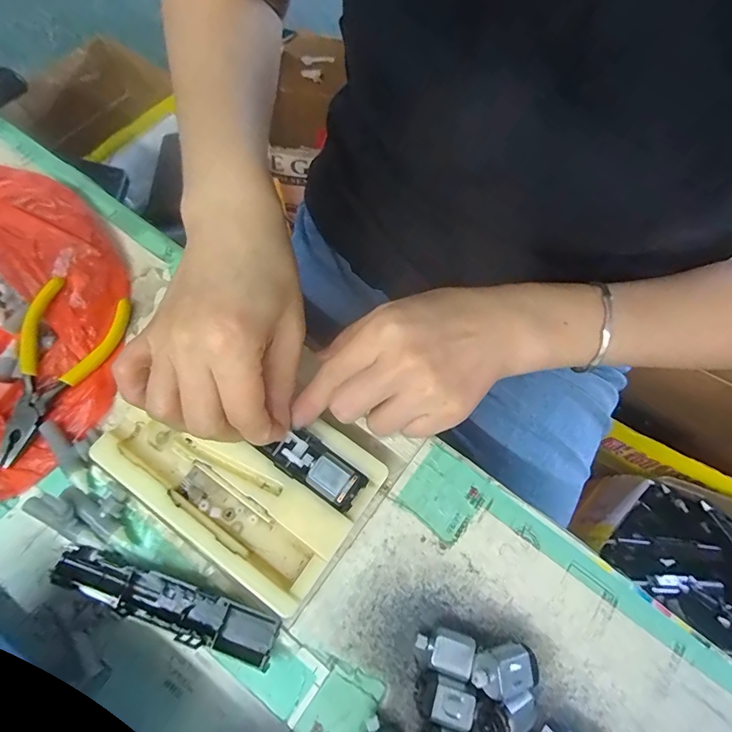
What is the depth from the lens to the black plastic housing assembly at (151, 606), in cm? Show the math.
Edges: (56, 562), (272, 647)
Actual size across the view: about 11.8 cm
Size in pixels = sqrt((272 - 56)^2 + (647 - 562)^2) = 232 px
Focal length: about 440 px
Distance from the camera = focal length * actual size / size in pixels = 440 * 11.8 / 232 = 22.4 cm
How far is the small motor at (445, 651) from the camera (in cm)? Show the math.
Edges: (415, 641), (473, 662)
Actual size across the view: about 3.1 cm
Size in pixels = sqrt((473 - 415)^2 + (662 - 641)^2) = 62 px
Distance from the camera = focal length * actual size / size in pixels = 440 * 3.1 / 62 = 22.0 cm
